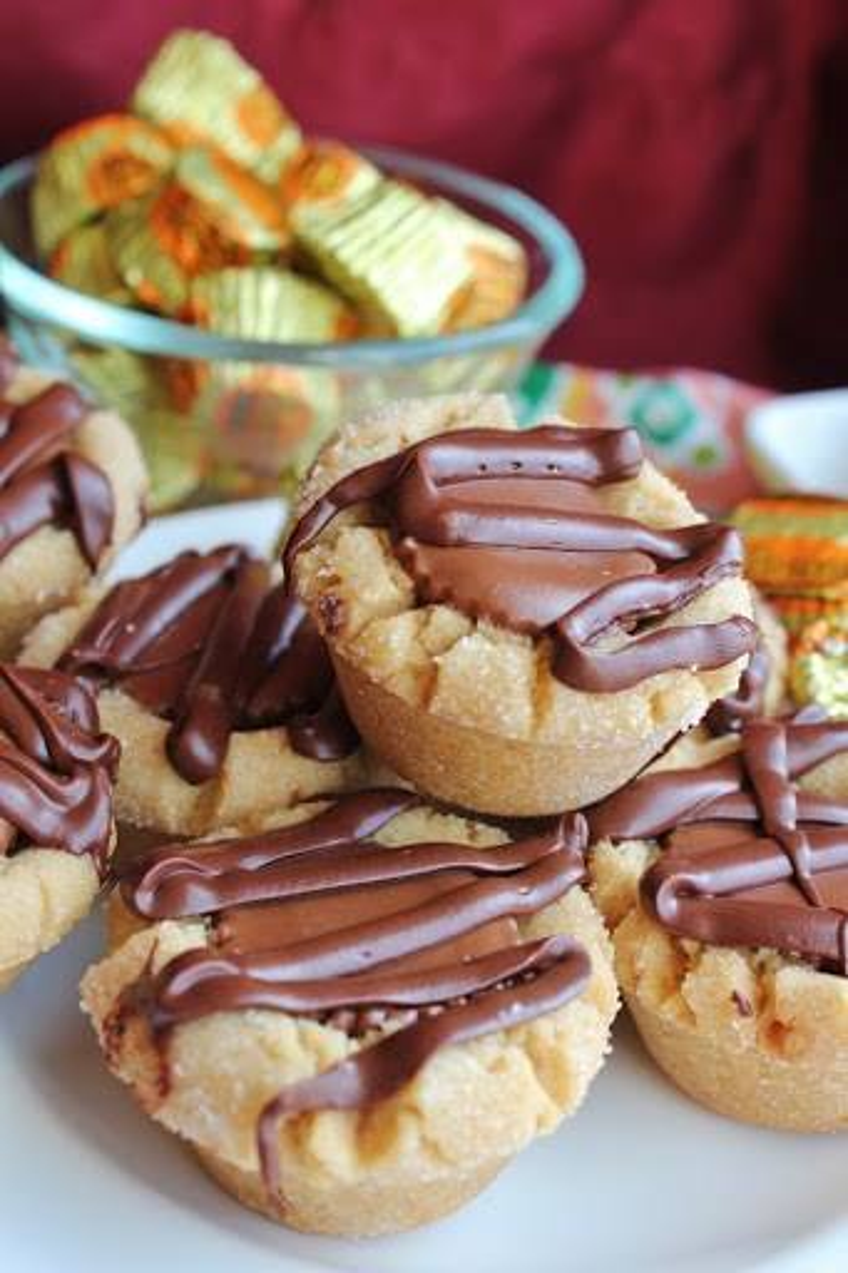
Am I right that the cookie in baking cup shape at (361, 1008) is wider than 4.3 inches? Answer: no
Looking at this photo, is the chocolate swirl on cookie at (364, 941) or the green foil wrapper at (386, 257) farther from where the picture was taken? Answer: the green foil wrapper
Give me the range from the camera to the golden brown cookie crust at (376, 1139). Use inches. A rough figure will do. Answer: around 10 inches
